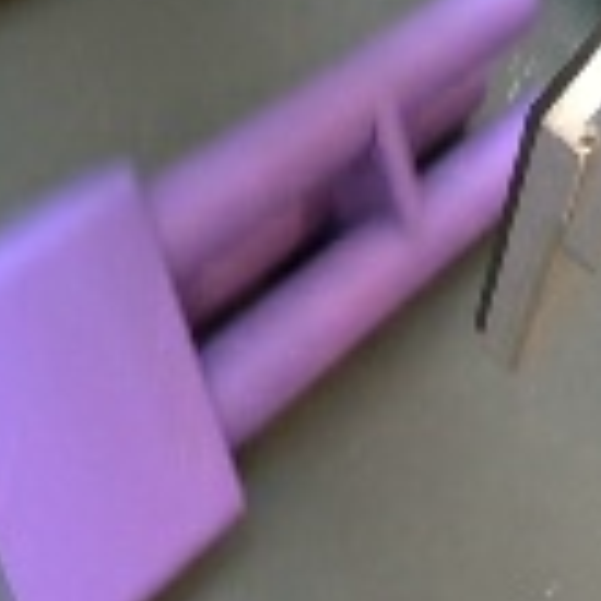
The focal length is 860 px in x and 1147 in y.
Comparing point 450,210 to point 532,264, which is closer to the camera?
point 532,264

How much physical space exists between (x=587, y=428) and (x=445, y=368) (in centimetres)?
3.3

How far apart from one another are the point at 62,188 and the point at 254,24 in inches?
2.70

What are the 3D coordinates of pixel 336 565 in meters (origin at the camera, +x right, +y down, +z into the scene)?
(0.007, 0.040, 0.173)

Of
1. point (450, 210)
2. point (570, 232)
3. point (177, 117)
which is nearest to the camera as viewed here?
point (570, 232)

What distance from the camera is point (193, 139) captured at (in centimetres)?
22.0

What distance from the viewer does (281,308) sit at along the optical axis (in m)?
0.168

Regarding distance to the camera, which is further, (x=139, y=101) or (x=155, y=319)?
(x=139, y=101)

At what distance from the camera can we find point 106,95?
8.80 inches

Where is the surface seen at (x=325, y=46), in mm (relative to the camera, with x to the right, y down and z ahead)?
(7, -54, 241)

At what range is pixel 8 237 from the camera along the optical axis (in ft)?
0.435

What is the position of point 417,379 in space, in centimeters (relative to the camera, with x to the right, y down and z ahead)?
(2.6, 1.3, 19.5)

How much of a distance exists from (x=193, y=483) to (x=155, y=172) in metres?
0.083

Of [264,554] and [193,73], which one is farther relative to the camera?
[193,73]

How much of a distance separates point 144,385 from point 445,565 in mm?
71

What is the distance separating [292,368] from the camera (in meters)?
0.166

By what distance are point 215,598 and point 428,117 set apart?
95mm

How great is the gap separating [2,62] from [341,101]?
0.343 feet

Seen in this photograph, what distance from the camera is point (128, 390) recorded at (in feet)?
0.463

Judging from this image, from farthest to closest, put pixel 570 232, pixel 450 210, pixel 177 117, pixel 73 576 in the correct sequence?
pixel 177 117 → pixel 450 210 → pixel 73 576 → pixel 570 232

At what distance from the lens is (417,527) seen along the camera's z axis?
17.9cm

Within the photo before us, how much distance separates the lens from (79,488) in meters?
0.137

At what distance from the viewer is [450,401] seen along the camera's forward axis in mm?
193
